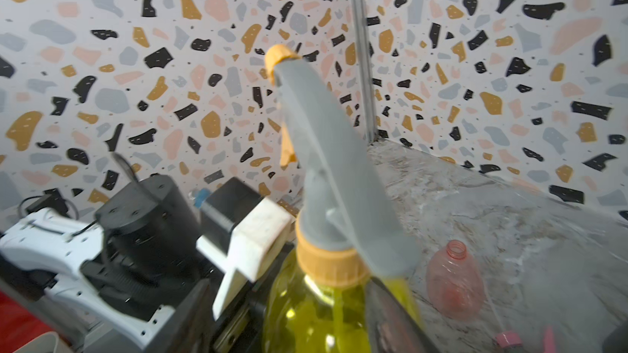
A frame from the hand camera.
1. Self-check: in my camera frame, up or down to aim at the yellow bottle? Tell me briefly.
Looks like down.
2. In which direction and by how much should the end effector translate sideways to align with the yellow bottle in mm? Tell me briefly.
Best guess: 10 millimeters right.
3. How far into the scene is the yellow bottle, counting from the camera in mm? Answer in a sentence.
That's 103 millimeters.
